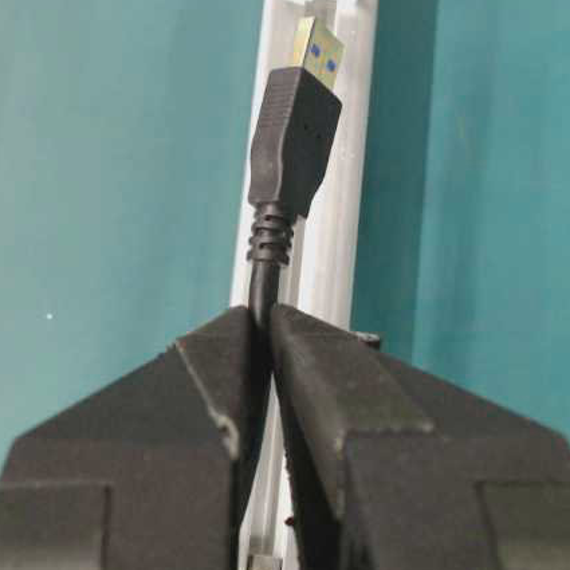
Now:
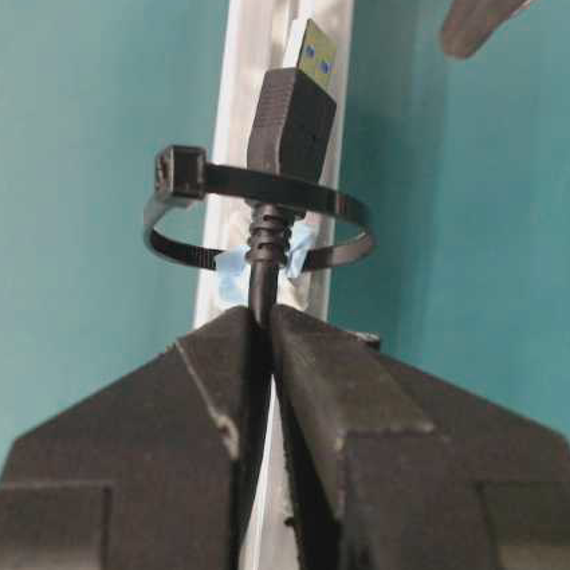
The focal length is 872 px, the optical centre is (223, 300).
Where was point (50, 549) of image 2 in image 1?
on the gripper
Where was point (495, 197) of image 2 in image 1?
out of view
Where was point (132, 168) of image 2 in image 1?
out of view
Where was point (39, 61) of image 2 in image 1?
out of view
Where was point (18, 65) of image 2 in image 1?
out of view
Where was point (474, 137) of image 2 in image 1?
out of view
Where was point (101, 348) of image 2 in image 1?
[179, 63]
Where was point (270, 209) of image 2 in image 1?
on the gripper
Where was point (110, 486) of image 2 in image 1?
on the gripper
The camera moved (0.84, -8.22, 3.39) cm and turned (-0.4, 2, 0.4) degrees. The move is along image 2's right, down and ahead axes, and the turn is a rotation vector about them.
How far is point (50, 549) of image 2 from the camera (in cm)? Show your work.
In image 1: it moves with the camera, so can't triangulate
Depth by eye ~ 6.5 cm
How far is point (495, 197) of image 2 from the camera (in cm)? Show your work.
In image 1: out of view, so can't triangulate
Depth by eye ~ 22.5 cm
